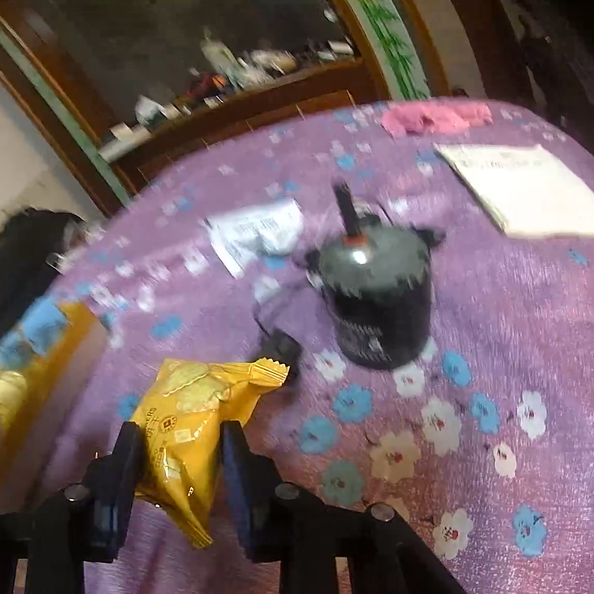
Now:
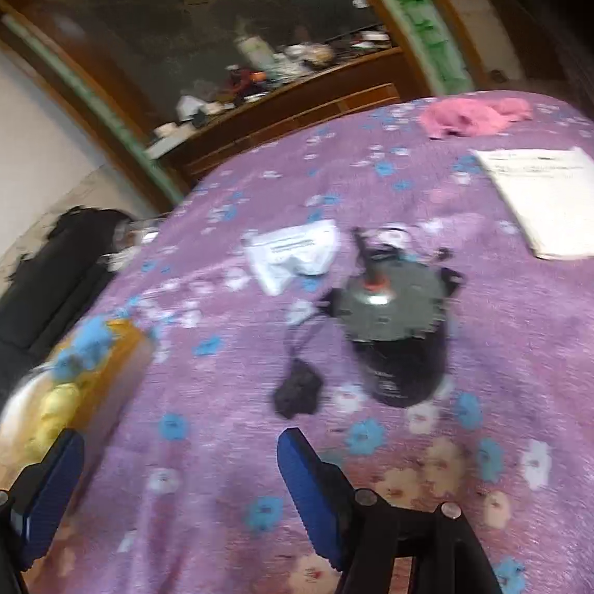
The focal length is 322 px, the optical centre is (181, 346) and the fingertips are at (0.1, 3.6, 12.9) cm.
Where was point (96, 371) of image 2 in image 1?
[46, 358]
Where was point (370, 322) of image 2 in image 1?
[355, 277]
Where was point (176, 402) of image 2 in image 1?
[135, 385]
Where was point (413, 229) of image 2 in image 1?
[379, 208]
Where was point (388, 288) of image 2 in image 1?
[372, 244]
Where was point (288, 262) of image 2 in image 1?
[251, 241]
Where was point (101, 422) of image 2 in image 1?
[53, 412]
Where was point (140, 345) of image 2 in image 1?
[93, 331]
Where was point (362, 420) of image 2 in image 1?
[347, 386]
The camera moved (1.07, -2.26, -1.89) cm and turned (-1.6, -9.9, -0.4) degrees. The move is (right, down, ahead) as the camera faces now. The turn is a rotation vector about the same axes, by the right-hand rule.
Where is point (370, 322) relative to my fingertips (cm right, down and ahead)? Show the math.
Same point in image 1: (355, 277)
Lens distortion: large, but it mostly cancels out here
With the camera's turn undone = (355, 277) rotated by (1.6, 9.9, 0.4) degrees = (437, 260)
Shift in x = 437 - 370 = 67 px
Pixels from centre = 437 - 181 = 256 px
Depth = (focal length × move right - pixels from centre × move ahead) / shift = (322 × 1.07 - 256 × (-1.89)) / 67 = (344.54 - (-483.84)) / 67 = 828.38 / 67 = 12.4 cm
Right of the camera ≈ 8.3 cm
Down from the camera ≈ -1.1 cm
From the fingertips = (right, down, depth) - fingertips = (8.3, -1.1, 12.4) - (0.1, 3.6, 12.9) = (8.2, -4.7, -0.5) cm
Between the fingers? no
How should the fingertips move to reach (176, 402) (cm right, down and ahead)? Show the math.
Same point in image 1: (135, 385)
Lens distortion: small
With the camera's turn undone = (135, 385) rotated by (1.6, 9.9, 0.4) degrees = (191, 375)
Shift in y = 375 - 402 = -27 px
Pixels from centre = 375 - 346 = 29 px
Depth = (focal length × move down - pixels from centre × move ahead) / shift = (322 × (-2.26) - 29 × (-1.89)) / (-27) = (-727.72 - (-54.81)) / (-27) = -672.91 / (-27) = 24.9 cm
Right of the camera = (x - centre x) × depth / focal length = (176 - 181) × 24.9 / 322 = -0.4 cm
Down from the camera = (y - centre y) × depth / focal length = (402 - 346) × 24.9 / 322 = 4.3 cm
From the fingertips = (right, down, depth) - fingertips = (-0.4, 4.3, 24.9) - (0.1, 3.6, 12.9) = (-0.5, 0.7, 12.0) cm
Between the fingers? no
